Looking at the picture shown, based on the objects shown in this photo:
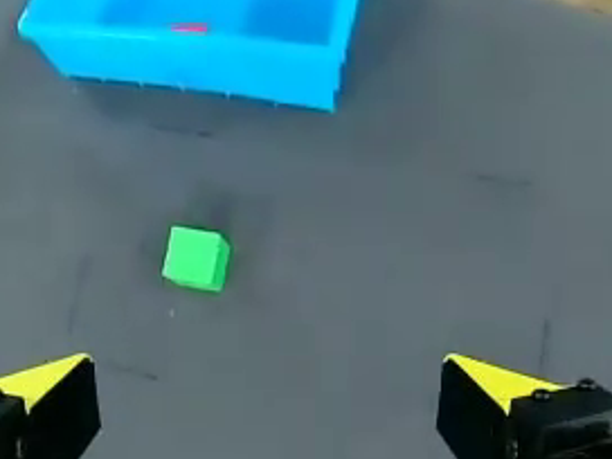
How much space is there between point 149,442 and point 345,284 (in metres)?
0.154

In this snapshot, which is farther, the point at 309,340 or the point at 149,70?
the point at 149,70

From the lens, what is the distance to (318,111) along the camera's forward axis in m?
0.310

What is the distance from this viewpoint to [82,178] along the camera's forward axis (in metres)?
0.304

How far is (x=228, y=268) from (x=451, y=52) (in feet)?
0.716

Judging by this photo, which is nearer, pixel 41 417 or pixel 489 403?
pixel 41 417

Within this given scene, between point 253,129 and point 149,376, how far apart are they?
0.564 ft

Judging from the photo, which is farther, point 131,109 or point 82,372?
point 131,109

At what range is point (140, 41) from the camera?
0.840ft

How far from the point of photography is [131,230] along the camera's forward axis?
0.962 ft

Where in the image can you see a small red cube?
[187,28]

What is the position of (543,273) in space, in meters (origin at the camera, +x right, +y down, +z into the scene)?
(0.150, 0.030, 0.275)

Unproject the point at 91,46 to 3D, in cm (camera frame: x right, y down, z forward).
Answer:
(-14.1, -11.9, 27.4)

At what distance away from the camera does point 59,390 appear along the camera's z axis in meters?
0.086

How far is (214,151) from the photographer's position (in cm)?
30.5

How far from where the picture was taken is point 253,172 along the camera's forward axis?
30.1 centimetres

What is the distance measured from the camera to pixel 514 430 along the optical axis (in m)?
0.086

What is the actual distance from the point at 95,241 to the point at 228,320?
0.340 ft
